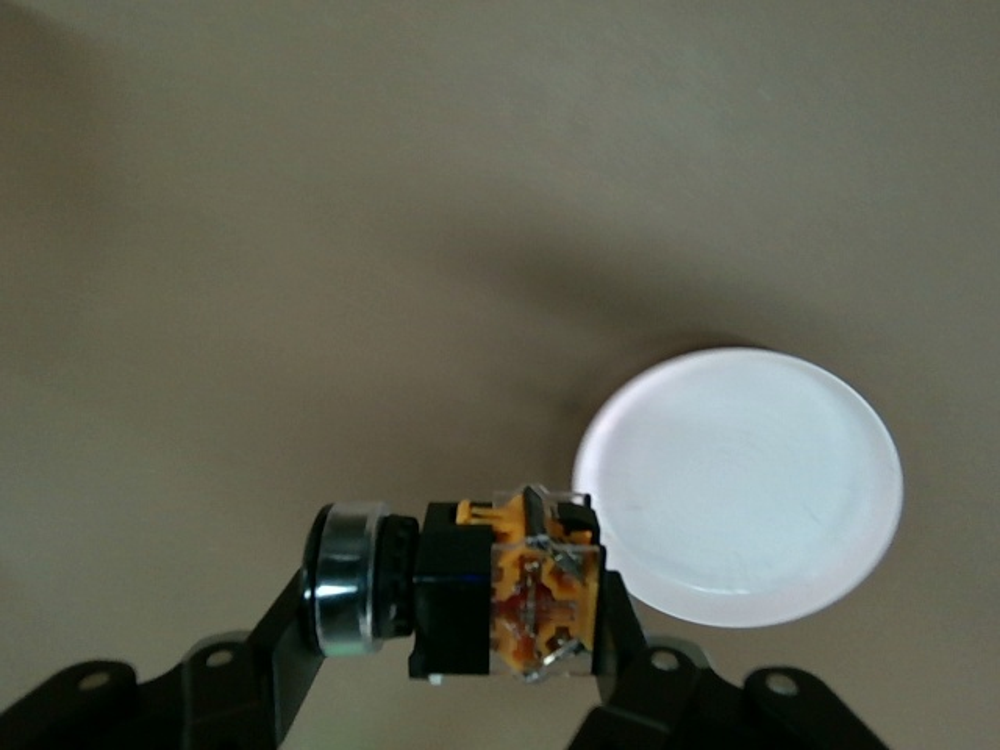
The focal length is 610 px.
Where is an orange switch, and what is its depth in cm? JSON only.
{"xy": [500, 586], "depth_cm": 13.2}
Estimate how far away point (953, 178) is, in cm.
30.3
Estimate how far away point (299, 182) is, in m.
0.368
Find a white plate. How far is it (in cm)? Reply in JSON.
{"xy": [750, 486], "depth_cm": 37.1}
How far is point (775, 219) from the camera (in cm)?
32.4
